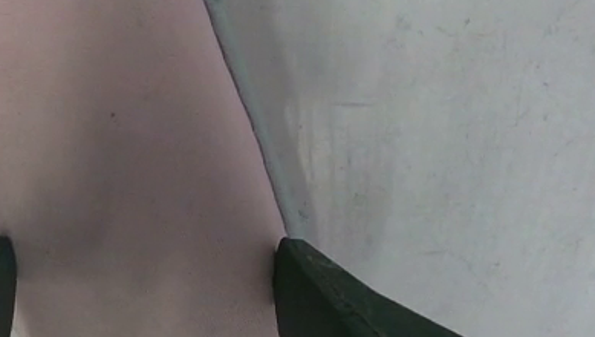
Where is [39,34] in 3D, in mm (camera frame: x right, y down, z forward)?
(-48, -25, 117)

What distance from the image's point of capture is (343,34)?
16.8cm

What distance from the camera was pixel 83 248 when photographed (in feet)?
0.452

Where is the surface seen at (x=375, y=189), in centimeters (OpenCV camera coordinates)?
(2.0, 0.6, 19.1)

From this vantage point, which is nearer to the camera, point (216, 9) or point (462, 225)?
point (216, 9)

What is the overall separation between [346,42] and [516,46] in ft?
0.131

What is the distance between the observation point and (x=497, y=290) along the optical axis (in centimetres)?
21.0

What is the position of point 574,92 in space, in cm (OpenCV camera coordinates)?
(6.6, -1.9, 17.9)

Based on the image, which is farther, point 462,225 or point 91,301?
point 462,225

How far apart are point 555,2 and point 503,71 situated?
0.019 m

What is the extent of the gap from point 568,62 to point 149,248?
0.361ft

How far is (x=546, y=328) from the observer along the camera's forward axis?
0.717 ft

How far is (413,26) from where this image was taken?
16.8 centimetres

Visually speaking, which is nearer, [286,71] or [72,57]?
[72,57]

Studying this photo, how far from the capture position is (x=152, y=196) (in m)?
0.135

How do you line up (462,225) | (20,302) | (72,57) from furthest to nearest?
(462,225)
(20,302)
(72,57)

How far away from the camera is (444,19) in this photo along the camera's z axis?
168 millimetres

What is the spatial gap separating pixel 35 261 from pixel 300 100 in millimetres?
78

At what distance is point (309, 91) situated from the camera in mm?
175

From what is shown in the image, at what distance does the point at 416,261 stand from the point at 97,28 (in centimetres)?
12.2

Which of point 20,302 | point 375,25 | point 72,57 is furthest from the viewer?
point 375,25

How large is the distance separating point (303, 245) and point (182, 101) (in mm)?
38

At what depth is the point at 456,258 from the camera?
0.203 metres
